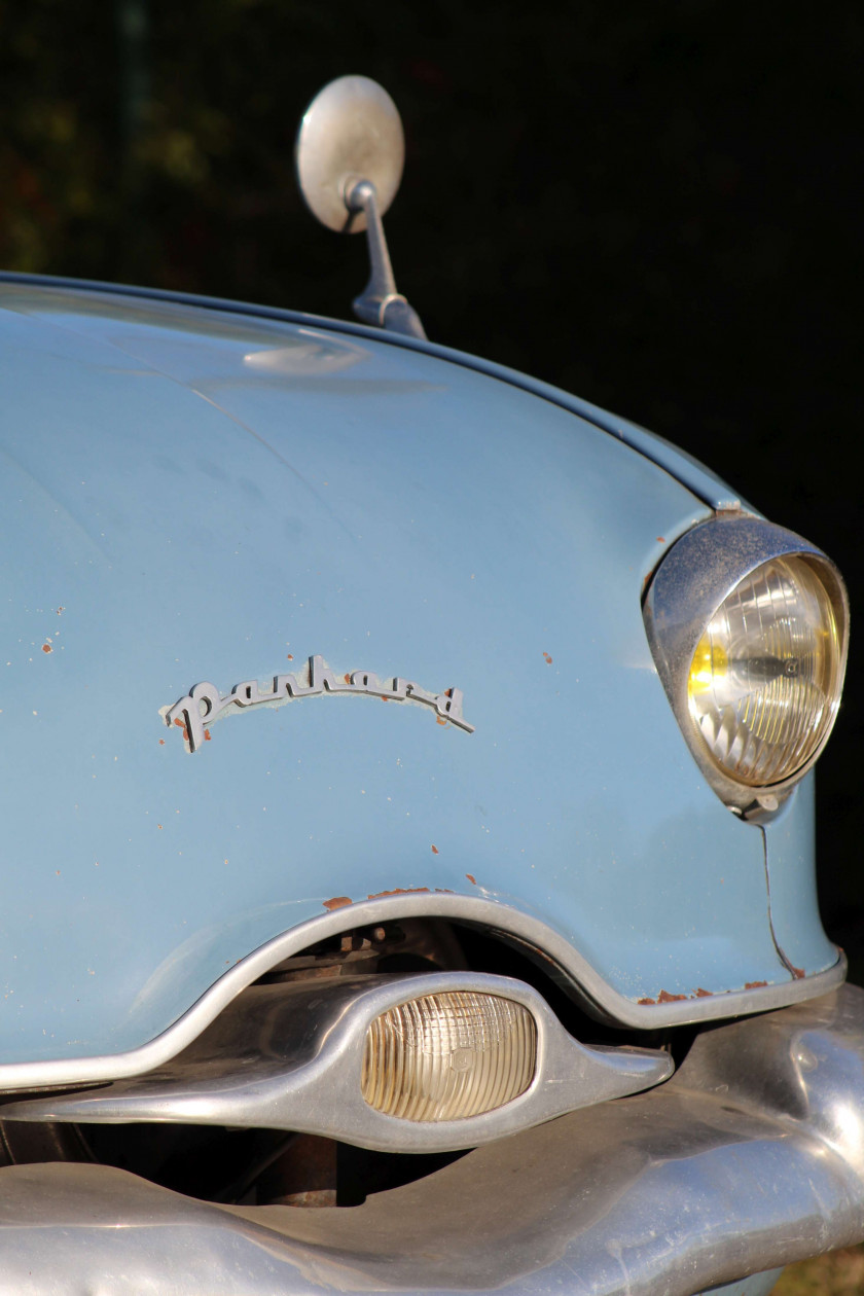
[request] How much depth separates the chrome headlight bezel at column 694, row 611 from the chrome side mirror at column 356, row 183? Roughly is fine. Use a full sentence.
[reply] The depth of the chrome side mirror at column 356, row 183 exceeds that of the chrome headlight bezel at column 694, row 611 by 0.6 metres.
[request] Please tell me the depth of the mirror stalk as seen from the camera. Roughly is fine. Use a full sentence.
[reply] The camera is separated from the mirror stalk by 2.0 metres.
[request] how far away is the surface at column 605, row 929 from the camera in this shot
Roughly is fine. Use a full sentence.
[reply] The camera is separated from the surface at column 605, row 929 by 1.4 metres.
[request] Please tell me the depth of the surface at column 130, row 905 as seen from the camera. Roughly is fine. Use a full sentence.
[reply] The surface at column 130, row 905 has a depth from the camera of 1.2 metres.
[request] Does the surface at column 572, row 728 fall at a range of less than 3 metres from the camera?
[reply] Yes
